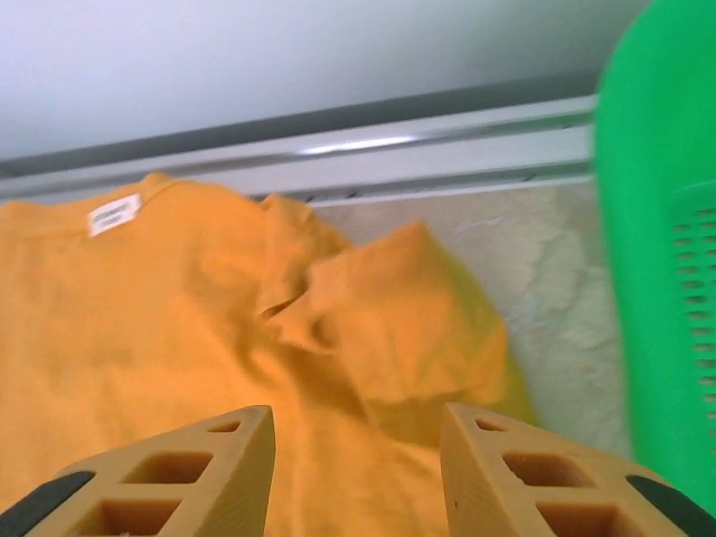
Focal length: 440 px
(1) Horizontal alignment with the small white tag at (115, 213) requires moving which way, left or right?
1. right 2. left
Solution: 2. left
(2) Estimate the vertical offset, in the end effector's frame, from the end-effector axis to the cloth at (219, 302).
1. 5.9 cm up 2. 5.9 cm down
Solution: 2. 5.9 cm down
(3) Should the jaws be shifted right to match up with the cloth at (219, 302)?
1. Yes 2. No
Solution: 2. No
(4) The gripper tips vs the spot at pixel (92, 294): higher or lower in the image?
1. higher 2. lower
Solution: 2. lower
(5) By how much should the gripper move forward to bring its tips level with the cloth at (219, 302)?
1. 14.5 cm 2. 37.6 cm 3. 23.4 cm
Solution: 1. 14.5 cm
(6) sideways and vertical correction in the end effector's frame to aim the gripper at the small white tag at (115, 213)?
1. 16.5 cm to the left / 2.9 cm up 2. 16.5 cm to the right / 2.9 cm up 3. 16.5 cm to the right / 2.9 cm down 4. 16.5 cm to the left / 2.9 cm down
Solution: 4. 16.5 cm to the left / 2.9 cm down
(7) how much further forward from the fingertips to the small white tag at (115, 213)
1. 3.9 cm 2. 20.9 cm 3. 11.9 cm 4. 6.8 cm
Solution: 2. 20.9 cm
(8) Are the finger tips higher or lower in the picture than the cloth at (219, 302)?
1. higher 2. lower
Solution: 2. lower
